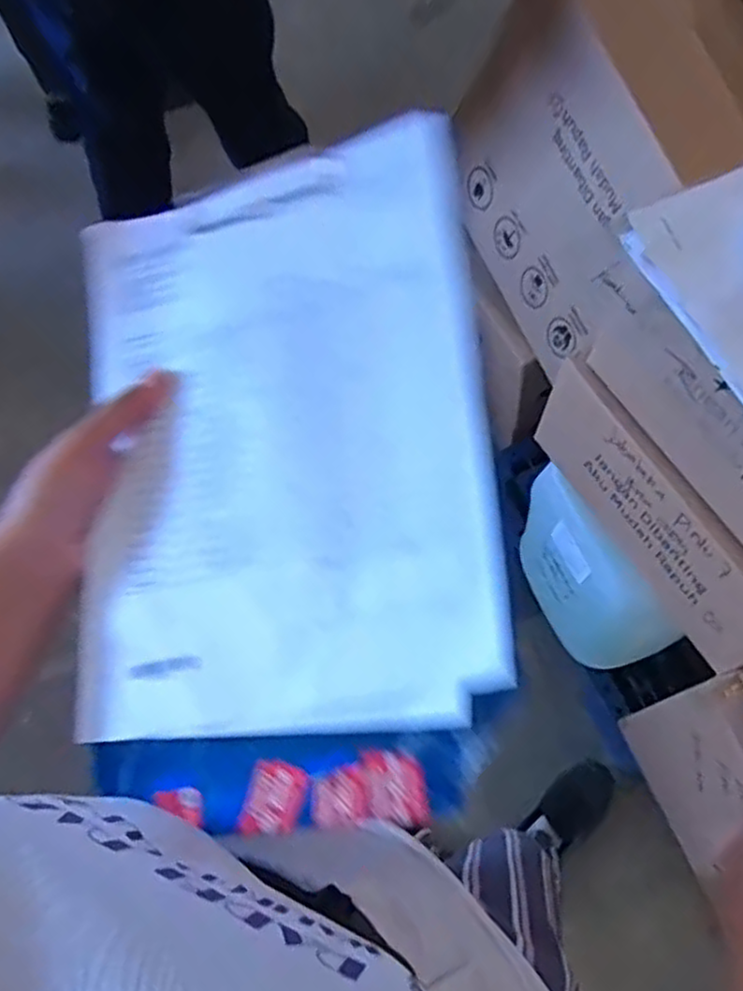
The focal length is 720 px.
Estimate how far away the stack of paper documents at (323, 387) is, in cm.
36.2
